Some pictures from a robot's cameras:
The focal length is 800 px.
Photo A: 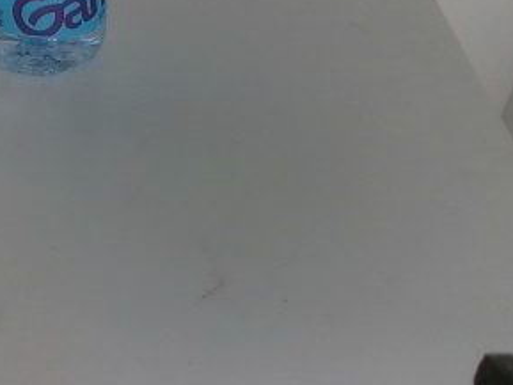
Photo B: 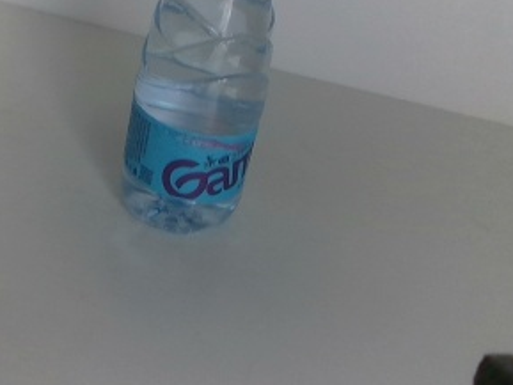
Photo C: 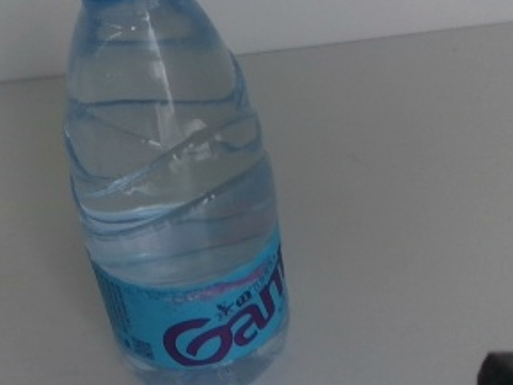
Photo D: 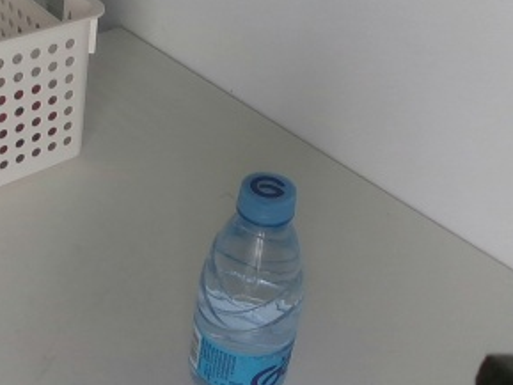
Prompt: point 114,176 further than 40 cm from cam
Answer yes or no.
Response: yes

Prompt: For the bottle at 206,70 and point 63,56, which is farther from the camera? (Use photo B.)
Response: point 63,56

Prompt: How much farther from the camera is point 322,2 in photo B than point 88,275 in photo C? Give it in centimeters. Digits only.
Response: 26.3

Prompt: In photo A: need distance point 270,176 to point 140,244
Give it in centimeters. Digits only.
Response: 7.7

